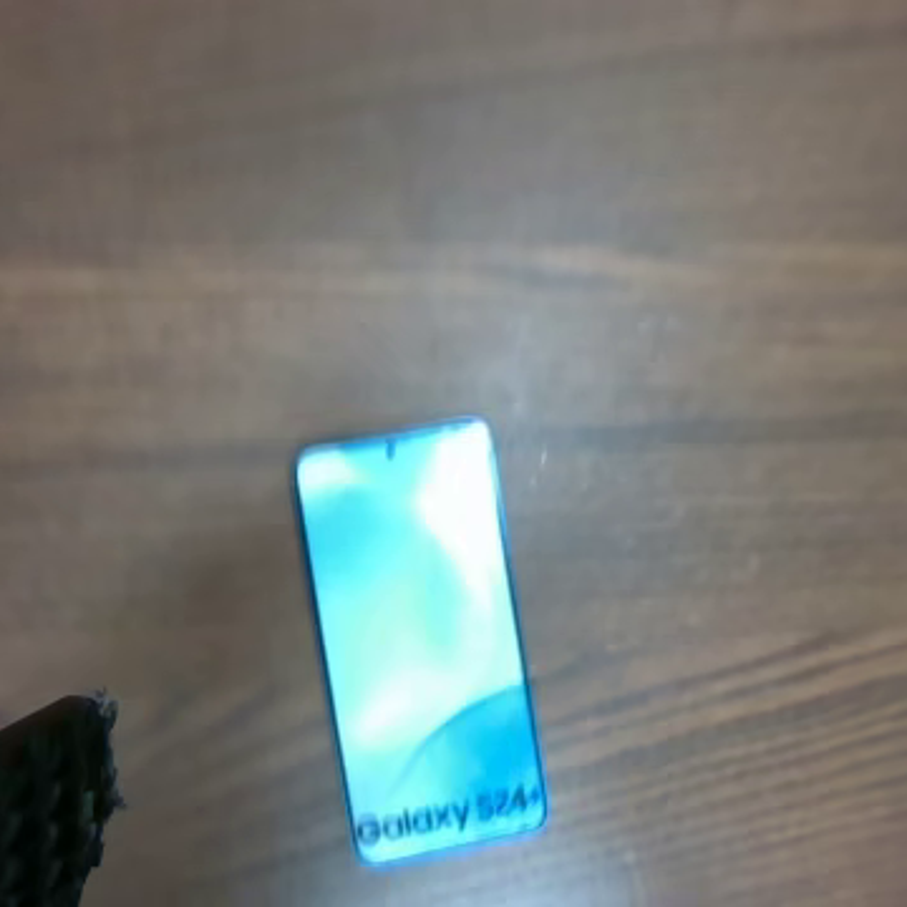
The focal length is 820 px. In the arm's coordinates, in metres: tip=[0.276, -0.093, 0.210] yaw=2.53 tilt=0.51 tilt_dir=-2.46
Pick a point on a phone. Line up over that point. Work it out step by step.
Phone: pixel (401, 520)
Where the gripper would land: (415, 565)
Gap right in the image ≈ -0.006 m
Gap up in the image ≈ 0.017 m
Image right, in the arm's axes = (cos(yaw), sin(yaw)) = (cos(2.53), sin(2.53)) = (-0.819, 0.574)
Image up, in the arm's axes = (-sin(yaw), cos(yaw)) = (-0.574, -0.819)
Move = gap right * image right + gap up * image up = -0.006 * (-0.819, 0.574) + 0.017 * (-0.574, -0.819) = (-0.005, -0.017) m
New position = tip + move = (0.276, -0.093) + (-0.005, -0.017) = (0.271, -0.110) m
Distance to move = sqrt((-0.005)^2 + (-0.017)^2) = 0.018 m
Lined up to begin with (within 0.02 m)? 0.018 < 0.02, so yes
